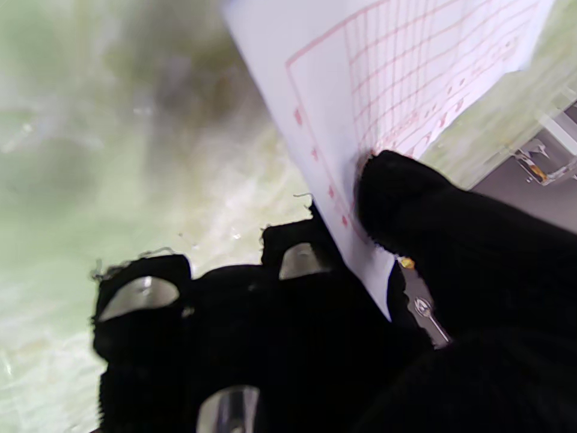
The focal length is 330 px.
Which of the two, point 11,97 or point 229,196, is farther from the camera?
point 229,196

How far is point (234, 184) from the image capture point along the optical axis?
0.14m

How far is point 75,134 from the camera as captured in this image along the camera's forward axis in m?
0.08

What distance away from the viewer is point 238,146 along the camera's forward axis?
0.382ft

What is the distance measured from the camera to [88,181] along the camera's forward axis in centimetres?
9.7

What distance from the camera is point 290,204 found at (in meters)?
0.18

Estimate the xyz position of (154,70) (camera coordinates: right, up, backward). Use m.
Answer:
(-0.031, 0.034, -0.080)

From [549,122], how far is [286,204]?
433 mm

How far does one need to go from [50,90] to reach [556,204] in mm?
567

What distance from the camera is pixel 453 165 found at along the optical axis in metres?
0.29

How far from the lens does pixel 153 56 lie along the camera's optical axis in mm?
77

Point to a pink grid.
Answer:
(422, 77)

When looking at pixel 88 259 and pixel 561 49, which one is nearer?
pixel 88 259

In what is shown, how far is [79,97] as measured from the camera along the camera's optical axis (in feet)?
0.25

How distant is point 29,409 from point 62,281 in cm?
15.9

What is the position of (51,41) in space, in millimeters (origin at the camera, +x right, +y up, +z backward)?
(-44, 33, -66)

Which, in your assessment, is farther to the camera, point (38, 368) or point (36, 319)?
point (38, 368)

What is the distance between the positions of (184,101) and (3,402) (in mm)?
209
